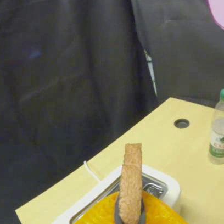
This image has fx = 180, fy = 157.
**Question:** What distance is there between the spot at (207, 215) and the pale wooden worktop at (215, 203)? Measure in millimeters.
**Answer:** Roughly 38 mm.

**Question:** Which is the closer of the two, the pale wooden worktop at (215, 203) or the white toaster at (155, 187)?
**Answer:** Pretty sure it's the white toaster.

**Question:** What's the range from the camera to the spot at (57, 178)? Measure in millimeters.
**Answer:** Looks like 730 mm.

